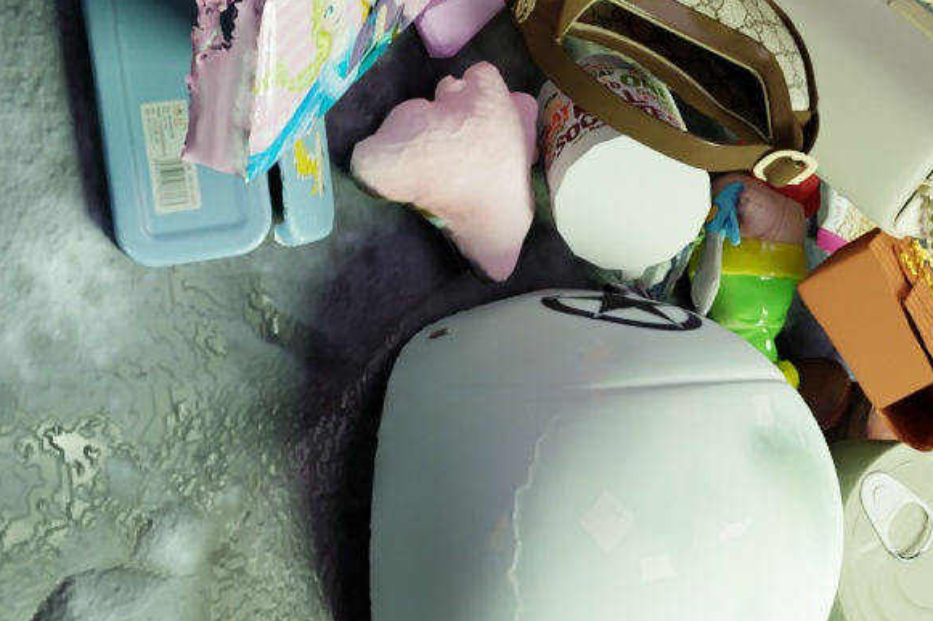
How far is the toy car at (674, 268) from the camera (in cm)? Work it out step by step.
Edges: (711, 178), (643, 293)
True size ≈ 7.3 cm
Size in pixels = √((711 − 643)² + (293 − 178)²) = 134 px
Focal length ≈ 1470 px
Distance from the camera = focal length × true size / size in pixels = 1470 × 7.3 / 134 = 80.1 cm
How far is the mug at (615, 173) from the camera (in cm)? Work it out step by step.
Edges: (577, 47), (675, 261)
True size ≈ 11.8 cm
Size in pixels = √((675 − 577)² + (261 − 47)²) = 235 px
Distance from the camera = focal length × true size / size in pixels = 1470 × 11.8 / 235 = 73.8 cm
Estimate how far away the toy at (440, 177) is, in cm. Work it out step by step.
Edges: (355, 144), (516, 263)
True size ≈ 9.5 cm
Size in pixels = √((516 − 355)² + (263 − 144)²) = 200 px
Distance from the camera = focal length × true size / size in pixels = 1470 × 9.5 / 200 = 69.8 cm
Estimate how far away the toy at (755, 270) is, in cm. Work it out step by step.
Edges: (725, 184), (798, 384)
True size ≈ 11.9 cm
Size in pixels = √((798 − 725)² + (384 − 184)²) = 213 px
Distance from the camera = focal length × true size / size in pixels = 1470 × 11.9 / 213 = 82.1 cm
